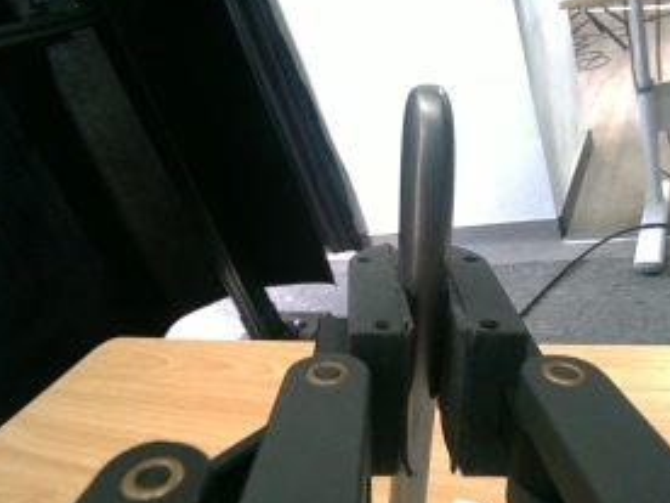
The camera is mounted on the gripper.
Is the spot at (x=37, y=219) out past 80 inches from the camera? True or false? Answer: False
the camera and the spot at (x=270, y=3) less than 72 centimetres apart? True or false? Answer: False
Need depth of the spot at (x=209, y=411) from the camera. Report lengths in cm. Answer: 44.9 centimetres
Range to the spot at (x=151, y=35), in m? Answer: 1.348 metres
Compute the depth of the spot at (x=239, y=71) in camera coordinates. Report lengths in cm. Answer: 130.7 centimetres
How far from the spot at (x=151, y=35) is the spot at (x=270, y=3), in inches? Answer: 20.8 inches
